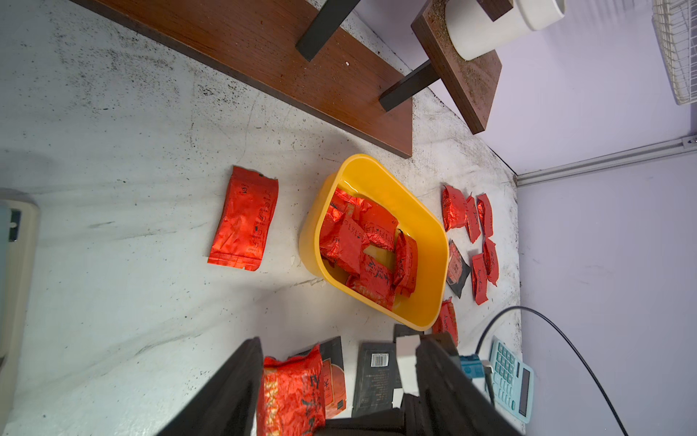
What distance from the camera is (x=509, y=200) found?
0.777 metres

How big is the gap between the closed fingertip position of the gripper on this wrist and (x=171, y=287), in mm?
212

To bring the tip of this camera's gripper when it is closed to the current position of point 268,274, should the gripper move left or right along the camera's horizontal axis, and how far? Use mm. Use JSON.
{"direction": "left", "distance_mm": 87}

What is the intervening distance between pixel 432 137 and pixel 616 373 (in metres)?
0.675

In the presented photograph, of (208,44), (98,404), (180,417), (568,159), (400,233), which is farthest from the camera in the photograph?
(568,159)

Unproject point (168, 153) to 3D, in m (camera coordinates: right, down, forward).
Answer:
(-0.173, -0.057, 0.243)

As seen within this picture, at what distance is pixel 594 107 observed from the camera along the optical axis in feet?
1.748

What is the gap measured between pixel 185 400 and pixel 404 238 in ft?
1.056

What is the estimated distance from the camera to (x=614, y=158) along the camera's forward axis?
661 millimetres

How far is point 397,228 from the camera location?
1.386ft

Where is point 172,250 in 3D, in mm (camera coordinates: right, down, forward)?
(-164, 32, 236)

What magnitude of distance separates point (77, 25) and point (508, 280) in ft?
3.017

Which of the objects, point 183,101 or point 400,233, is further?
point 400,233

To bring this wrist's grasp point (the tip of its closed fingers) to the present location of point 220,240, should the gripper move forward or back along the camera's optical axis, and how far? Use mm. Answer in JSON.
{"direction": "forward", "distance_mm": 158}

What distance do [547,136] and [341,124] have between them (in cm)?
60.9

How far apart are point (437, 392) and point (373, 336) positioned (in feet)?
1.043

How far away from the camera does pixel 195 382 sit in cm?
23.3

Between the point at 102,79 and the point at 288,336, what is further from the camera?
the point at 288,336

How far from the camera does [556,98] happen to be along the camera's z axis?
52.7cm

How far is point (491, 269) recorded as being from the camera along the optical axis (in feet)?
1.957

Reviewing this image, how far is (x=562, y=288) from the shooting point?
0.686 metres

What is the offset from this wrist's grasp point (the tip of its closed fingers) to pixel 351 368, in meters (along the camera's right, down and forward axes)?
(0.012, 0.150, 0.246)

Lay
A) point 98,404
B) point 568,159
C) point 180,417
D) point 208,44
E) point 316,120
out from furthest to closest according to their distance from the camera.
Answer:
point 568,159, point 316,120, point 208,44, point 98,404, point 180,417

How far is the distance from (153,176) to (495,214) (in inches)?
30.58

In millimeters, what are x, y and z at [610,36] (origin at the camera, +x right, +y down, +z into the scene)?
(440, -274, 401)

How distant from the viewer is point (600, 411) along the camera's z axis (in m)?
0.577

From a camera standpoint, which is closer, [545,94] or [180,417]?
[180,417]
